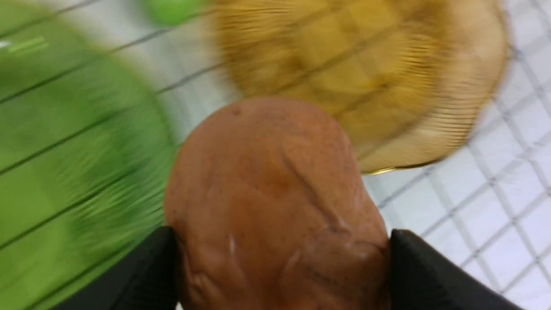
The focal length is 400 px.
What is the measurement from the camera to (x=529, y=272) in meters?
0.35

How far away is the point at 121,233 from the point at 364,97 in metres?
0.21

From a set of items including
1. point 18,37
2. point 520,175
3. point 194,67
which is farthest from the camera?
point 520,175

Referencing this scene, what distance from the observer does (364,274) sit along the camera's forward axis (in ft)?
0.33

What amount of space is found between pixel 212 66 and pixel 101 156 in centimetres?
10.1

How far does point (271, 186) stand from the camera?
9.8 centimetres

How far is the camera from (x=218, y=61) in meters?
0.30

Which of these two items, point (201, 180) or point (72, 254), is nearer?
point (201, 180)

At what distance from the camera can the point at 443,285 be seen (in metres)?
0.08

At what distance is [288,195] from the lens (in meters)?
0.10

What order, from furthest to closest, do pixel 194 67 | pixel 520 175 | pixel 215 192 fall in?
pixel 520 175 → pixel 194 67 → pixel 215 192

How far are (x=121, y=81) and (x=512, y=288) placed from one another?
13.67 inches

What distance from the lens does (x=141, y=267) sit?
0.296 ft

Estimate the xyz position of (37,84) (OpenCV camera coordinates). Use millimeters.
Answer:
(-152, -45, 260)

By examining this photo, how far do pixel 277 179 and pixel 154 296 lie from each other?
0.04 m

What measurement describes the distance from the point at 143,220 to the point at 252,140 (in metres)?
0.19

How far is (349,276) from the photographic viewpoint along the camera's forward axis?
0.10 m

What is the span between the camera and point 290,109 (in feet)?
0.36

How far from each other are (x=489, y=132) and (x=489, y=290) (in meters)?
0.31

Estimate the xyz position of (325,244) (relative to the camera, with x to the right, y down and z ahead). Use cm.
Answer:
(1.2, 2.1, 9.6)

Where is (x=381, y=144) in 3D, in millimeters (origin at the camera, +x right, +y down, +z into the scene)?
(84, -8, 319)

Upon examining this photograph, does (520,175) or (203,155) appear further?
(520,175)

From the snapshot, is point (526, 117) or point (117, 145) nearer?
point (117, 145)
